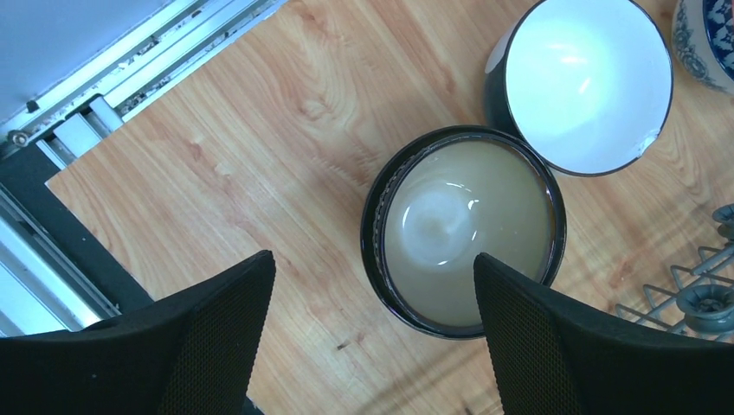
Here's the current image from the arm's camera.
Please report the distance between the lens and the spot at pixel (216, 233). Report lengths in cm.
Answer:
25.5
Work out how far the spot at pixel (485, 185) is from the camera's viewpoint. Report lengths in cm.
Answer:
23.6
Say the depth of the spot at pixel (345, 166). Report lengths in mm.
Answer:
266
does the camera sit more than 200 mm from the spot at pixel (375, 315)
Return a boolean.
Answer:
True
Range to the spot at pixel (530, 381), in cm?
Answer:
9.4
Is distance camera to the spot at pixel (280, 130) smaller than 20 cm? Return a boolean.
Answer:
False
